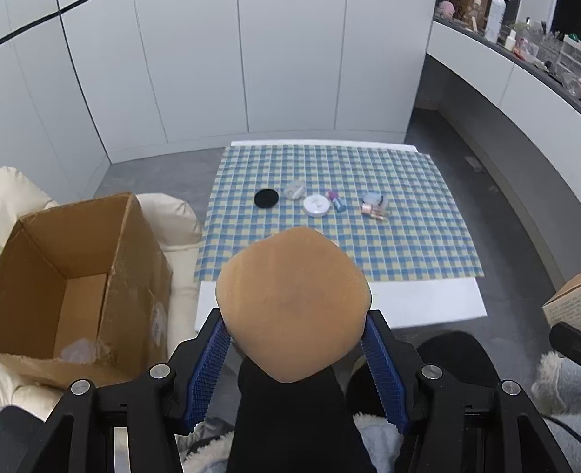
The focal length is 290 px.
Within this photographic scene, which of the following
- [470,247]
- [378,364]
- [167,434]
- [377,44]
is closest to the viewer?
[167,434]

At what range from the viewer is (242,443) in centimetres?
26.7

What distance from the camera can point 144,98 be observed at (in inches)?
47.88

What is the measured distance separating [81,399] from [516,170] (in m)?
1.833

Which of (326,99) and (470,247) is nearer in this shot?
(470,247)

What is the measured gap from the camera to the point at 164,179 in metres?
1.372

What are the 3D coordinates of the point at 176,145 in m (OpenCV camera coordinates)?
(-0.643, -0.515, 1.476)

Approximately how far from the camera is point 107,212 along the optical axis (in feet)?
1.369

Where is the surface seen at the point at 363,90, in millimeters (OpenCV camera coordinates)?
(368, -748, 1302)

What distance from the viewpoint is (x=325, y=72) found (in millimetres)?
1223

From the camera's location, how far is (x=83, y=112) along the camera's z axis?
1.142 metres

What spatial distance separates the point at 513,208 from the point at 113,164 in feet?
7.868

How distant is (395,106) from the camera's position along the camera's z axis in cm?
137.8

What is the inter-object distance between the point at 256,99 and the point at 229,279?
1403 millimetres

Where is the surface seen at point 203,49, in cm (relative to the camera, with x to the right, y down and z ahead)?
(-39.8, -85.8, 107.2)

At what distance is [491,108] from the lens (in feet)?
4.373

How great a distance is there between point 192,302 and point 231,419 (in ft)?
1.561

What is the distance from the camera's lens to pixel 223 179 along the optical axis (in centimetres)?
67.3

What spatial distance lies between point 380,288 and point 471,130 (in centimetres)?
175.1

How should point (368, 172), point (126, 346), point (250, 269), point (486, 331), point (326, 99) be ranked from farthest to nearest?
point (326, 99) → point (486, 331) → point (368, 172) → point (126, 346) → point (250, 269)

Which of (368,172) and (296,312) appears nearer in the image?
(296,312)

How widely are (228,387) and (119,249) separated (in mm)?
659

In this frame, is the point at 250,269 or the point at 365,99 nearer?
the point at 250,269
